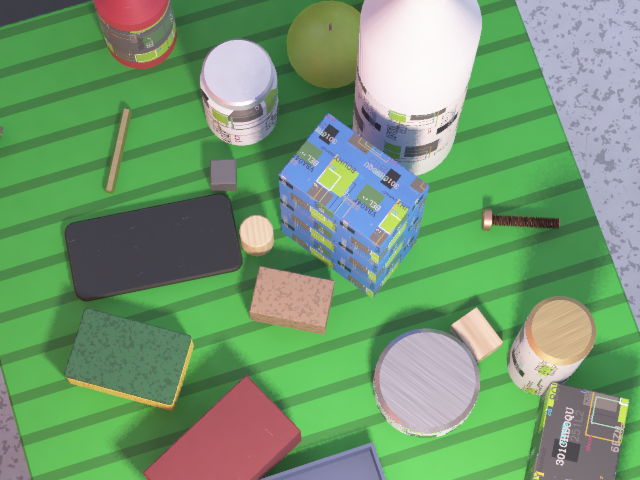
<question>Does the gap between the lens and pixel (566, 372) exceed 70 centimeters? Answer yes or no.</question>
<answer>Yes.</answer>
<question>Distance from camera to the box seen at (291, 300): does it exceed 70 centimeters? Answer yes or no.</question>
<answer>Yes.</answer>
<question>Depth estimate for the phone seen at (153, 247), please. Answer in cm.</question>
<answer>142 centimeters.</answer>
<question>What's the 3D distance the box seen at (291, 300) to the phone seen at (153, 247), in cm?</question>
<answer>13 centimeters.</answer>
